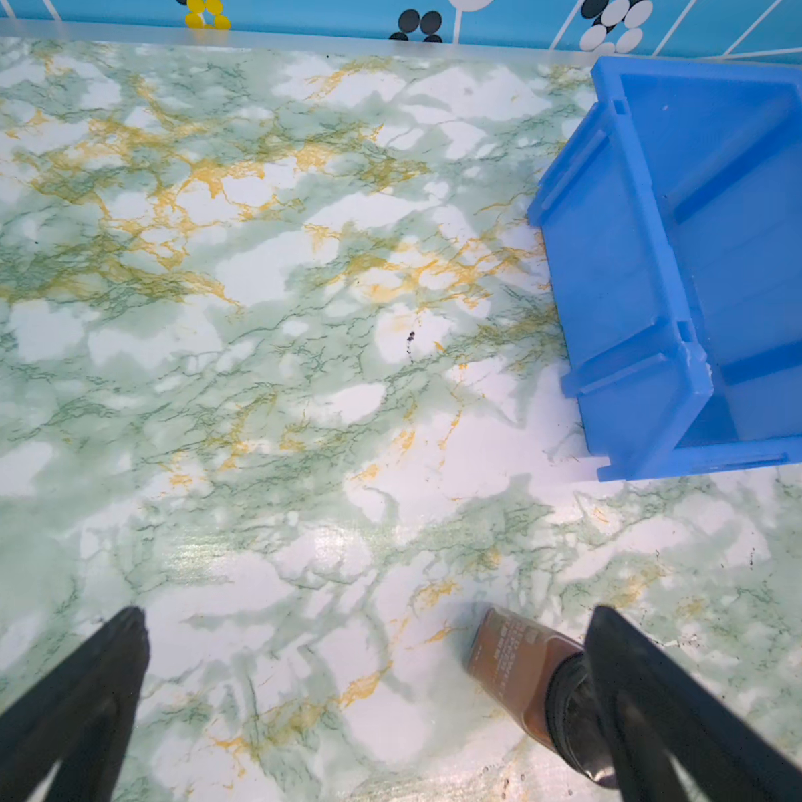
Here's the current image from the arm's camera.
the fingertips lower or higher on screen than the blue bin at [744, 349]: Lower.
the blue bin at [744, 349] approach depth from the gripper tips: 25.2 centimetres.
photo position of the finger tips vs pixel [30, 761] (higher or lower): Higher.
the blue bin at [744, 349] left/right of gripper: Right.
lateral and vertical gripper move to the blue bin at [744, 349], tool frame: 29.8 centimetres right, 5.1 centimetres down.
